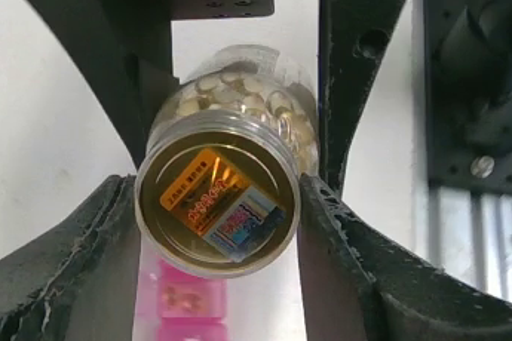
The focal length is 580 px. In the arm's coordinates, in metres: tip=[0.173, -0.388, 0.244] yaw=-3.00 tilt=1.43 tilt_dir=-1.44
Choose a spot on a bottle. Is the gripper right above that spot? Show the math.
Bottle: at (232, 141)
Where the gripper would land: (222, 191)
Offset right in the picture ≈ 0.001 m
Offset up in the picture ≈ 0.003 m
Picture right, in the arm's axes = (cos(yaw), sin(yaw)) = (cos(-3.00), sin(-3.00)) = (-0.990, -0.141)
Picture up, in the arm's axes = (-sin(yaw), cos(yaw)) = (0.141, -0.990)
Move = offset right · picture right + offset up · picture up = 0.001 · (-0.990, -0.141) + 0.003 · (0.141, -0.990) = (-0.001, -0.003) m
Goal = tip + move = (0.173, -0.388) + (-0.001, -0.003) = (0.172, -0.391) m
Length of the move = √((-0.001)² + (-0.003)²) = 0.003 m
Lined up (within 0.02 m)? 0.003 < 0.02, so yes
